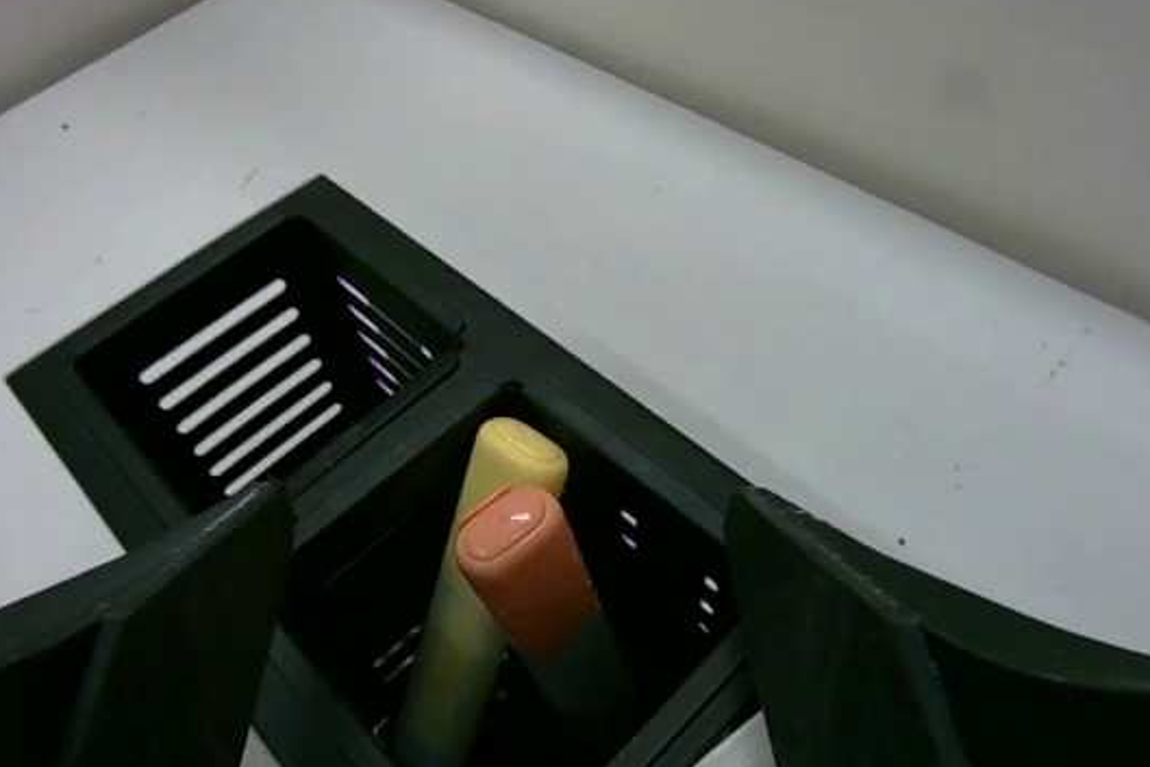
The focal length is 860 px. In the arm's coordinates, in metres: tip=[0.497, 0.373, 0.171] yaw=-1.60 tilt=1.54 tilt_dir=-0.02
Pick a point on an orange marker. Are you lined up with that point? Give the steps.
Orange marker: at (527, 559)
Where the gripper would land, going straight down: (515, 564)
Error right in the image ≈ 0.003 m
Error up in the image ≈ 0.001 m
Image right, in the arm's axes = (cos(yaw), sin(yaw)) = (cos(-1.60), sin(-1.60)) = (-0.029, -1.000)
Image up, in the arm's axes = (-sin(yaw), cos(yaw)) = (1.000, -0.029)
Move = error right × image right + error up × image up = 0.003 × (-0.029, -1.000) + 0.001 × (1.000, -0.029) = (0.001, -0.003) m
New position = tip + move = (0.497, 0.373) + (0.001, -0.003) = (0.498, 0.370) m
Length of the move = √(0.001² + (-0.003)²) = 0.003 m
Lined up (within 0.02 m)? 0.003 < 0.02, so yes
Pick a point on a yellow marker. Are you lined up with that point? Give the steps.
Yellow marker: at (494, 476)
Where the gripper would land, going straight down: (515, 564)
Error right in the image ≈ -0.006 m
Error up in the image ≈ 0.027 m
Image right, in the arm's axes = (cos(yaw), sin(yaw)) = (cos(-1.60), sin(-1.60)) = (-0.029, -1.000)
Image up, in the arm's axes = (-sin(yaw), cos(yaw)) = (1.000, -0.029)
Move = error right × image right + error up × image up = -0.006 × (-0.029, -1.000) + 0.027 × (1.000, -0.029) = (0.027, 0.005) m
New position = tip + move = (0.497, 0.373) + (0.027, 0.005) = (0.524, 0.378) m
Length of the move = √(0.027² + 0.005²) = 0.027 m
Lined up (within 0.02 m)? 0.027 ≥ 0.02, so no
